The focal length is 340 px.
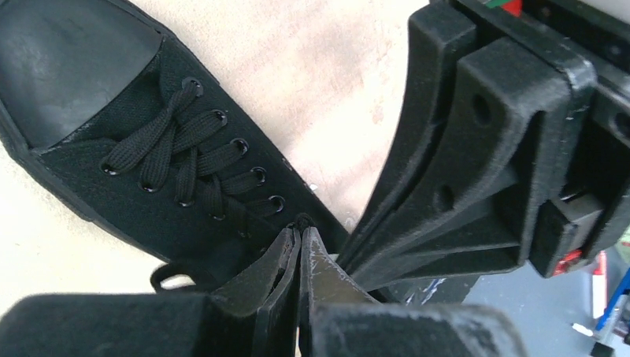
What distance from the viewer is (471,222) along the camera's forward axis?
0.427ft

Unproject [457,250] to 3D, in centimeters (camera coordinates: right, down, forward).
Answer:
(5.5, 2.8, 12.9)

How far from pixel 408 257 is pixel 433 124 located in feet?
0.199

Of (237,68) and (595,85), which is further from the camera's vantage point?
(237,68)

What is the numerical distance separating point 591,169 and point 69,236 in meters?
0.214

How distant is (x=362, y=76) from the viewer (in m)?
0.254

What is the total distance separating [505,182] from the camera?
0.097 m

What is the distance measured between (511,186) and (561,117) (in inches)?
1.43

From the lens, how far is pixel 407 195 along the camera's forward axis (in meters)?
0.122

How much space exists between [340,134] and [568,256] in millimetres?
162

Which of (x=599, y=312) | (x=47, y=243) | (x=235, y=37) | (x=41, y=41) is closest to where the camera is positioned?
(x=41, y=41)

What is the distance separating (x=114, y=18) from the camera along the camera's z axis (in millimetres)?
132

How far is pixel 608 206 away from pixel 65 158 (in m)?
0.186

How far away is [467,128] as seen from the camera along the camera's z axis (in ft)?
0.281

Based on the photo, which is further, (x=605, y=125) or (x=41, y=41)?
(x=41, y=41)

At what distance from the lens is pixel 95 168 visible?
139 millimetres

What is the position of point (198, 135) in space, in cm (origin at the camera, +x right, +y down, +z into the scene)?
(-5.0, -1.8, 14.6)

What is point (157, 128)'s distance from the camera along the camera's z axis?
137mm

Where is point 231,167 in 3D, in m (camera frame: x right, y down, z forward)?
(-0.038, -0.005, 0.156)

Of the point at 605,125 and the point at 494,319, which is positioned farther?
the point at 605,125

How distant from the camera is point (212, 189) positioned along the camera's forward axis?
0.500ft

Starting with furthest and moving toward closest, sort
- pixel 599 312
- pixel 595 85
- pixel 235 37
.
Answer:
pixel 599 312
pixel 235 37
pixel 595 85

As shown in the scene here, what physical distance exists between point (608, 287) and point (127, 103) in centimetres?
76.9
